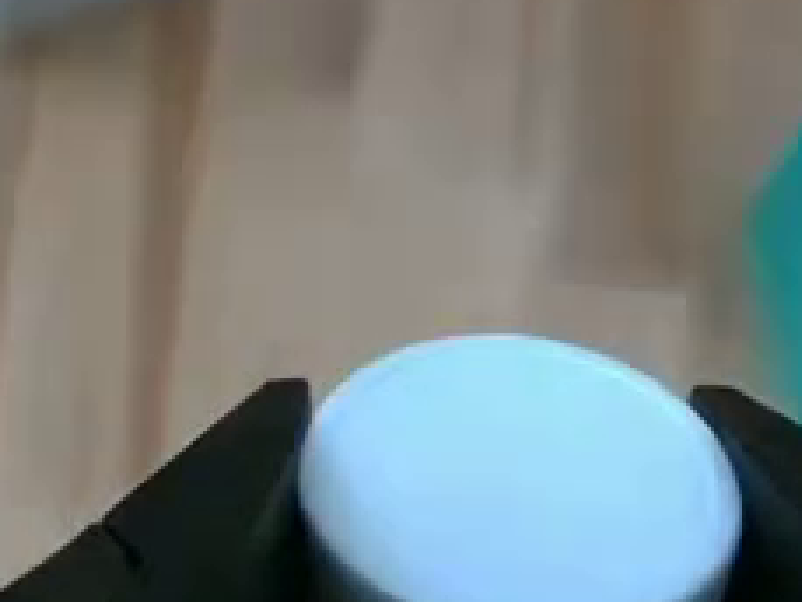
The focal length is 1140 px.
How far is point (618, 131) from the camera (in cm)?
30.9
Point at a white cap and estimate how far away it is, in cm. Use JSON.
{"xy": [520, 498], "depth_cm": 8.8}
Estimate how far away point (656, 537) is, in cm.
8.6
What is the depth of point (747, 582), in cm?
9.0
